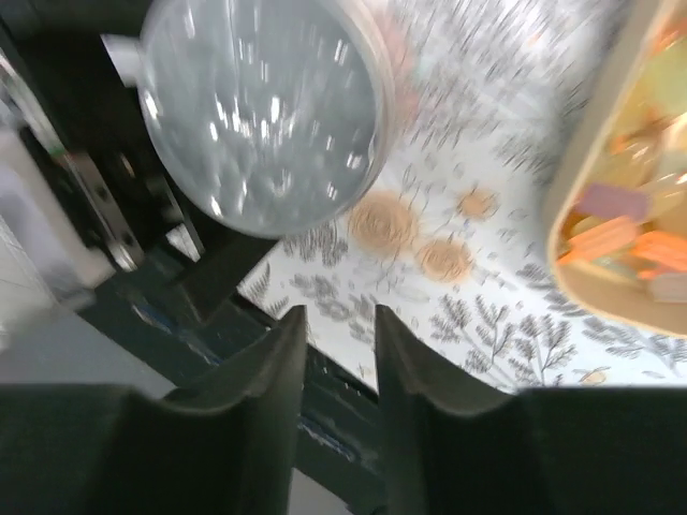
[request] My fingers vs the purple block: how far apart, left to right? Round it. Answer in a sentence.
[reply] The side-to-side move that centers the gripper on the purple block is 5 inches right.
